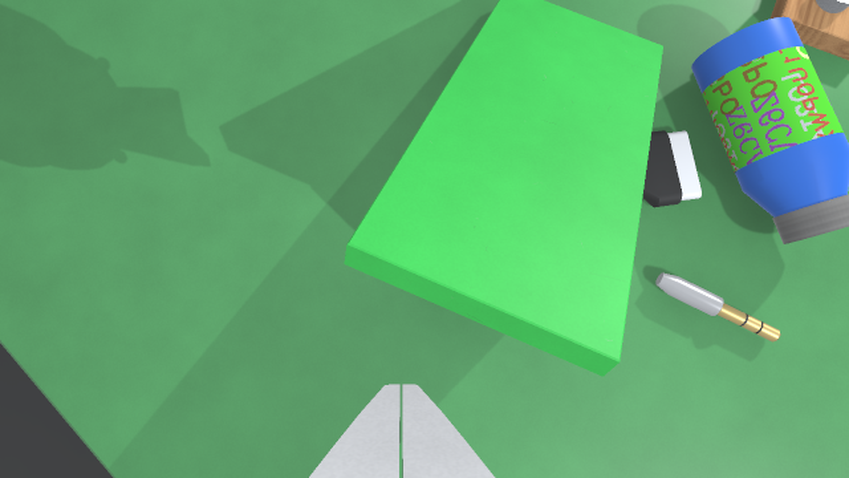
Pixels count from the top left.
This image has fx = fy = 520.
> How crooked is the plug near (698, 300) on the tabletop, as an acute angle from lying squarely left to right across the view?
27°.
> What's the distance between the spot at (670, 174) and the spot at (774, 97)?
2.0in.
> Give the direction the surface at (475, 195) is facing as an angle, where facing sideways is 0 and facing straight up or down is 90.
61°.
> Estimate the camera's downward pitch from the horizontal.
79°.
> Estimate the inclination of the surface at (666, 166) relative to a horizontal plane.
1°.
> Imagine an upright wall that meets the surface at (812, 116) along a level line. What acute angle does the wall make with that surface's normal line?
1°.
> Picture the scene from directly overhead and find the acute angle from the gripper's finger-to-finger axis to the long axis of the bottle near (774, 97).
74°.
